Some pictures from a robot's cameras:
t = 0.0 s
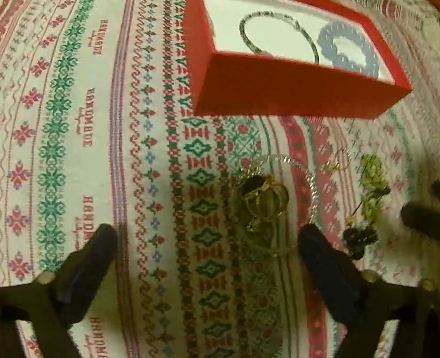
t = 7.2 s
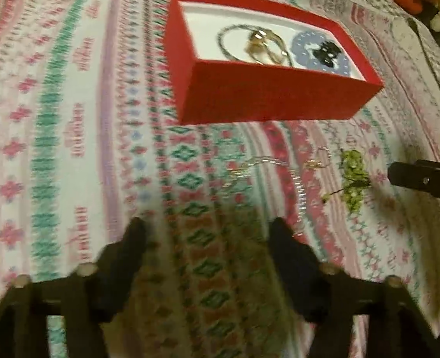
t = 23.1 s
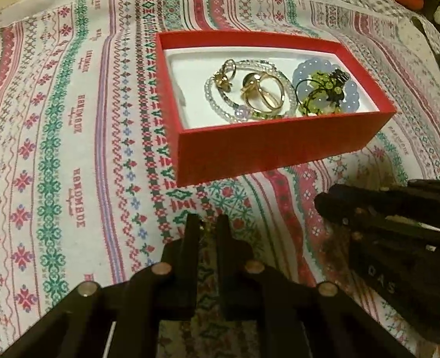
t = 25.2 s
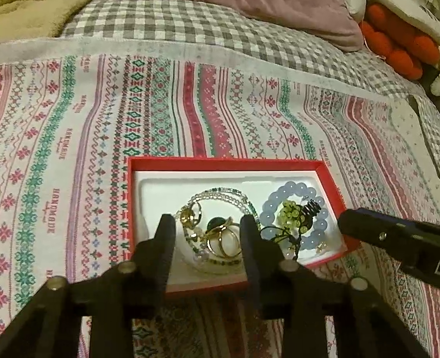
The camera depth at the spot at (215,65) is 30.0 cm.
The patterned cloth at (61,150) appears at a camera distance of 18.9 cm.
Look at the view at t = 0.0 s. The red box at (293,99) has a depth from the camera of 14.3 cm.
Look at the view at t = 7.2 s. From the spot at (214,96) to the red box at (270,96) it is 3.9 cm.
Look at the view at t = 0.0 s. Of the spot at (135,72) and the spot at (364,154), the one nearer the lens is the spot at (135,72).
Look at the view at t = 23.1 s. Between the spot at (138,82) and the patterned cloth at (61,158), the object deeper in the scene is the spot at (138,82).
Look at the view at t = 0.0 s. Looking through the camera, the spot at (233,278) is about 12.8 cm away.
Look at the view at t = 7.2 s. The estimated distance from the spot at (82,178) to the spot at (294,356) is 17.6 cm.
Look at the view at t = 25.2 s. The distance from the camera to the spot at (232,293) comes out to 17.6 cm.
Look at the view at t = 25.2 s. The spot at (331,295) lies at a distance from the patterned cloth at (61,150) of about 23.2 cm.
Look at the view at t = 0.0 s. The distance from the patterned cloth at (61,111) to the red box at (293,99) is 15.2 cm.
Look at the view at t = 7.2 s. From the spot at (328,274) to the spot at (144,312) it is 9.4 cm.
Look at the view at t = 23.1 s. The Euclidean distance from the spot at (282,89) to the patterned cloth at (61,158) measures 17.0 cm.
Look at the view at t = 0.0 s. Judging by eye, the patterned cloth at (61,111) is 12.6 cm from the camera.
